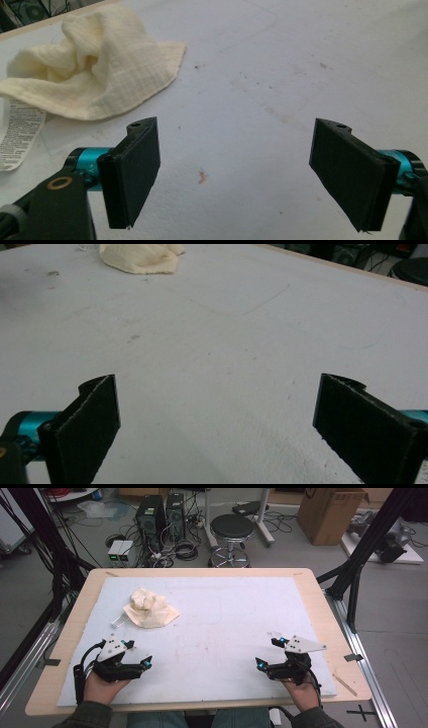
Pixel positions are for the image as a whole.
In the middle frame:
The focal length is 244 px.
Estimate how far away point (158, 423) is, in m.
0.183
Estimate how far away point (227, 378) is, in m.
0.215
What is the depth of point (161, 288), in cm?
34.4
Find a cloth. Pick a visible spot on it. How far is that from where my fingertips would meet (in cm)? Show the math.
Where the fingertips would meet: at (210, 391), depth ≈ 11.2 cm
Cloth: at (141, 257), depth ≈ 37.6 cm
Forward = object depth - fingertip depth = 37.6 - 11.2 = 26.4 cm
Right of the fingertips ≈ -8.6 cm
Down from the fingertips ≈ -19.3 cm
Straight-line distance = √(forward² + right² + down²) = √(26.4² + (-8.6)² + (-19.3)²) = 33.8 cm
